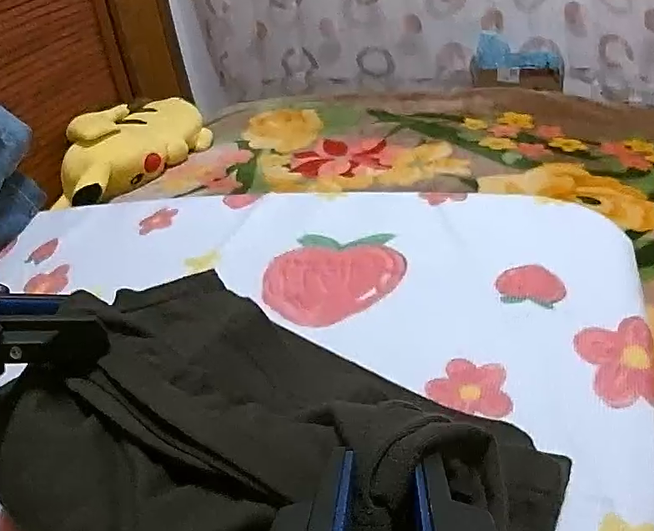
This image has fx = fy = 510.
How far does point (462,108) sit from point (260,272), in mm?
1027 mm

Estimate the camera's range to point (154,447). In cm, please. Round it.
16 cm

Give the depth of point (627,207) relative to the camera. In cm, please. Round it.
75 cm

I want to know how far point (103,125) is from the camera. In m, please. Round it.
1.06 m

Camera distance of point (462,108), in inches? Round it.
46 in

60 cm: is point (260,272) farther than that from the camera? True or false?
False

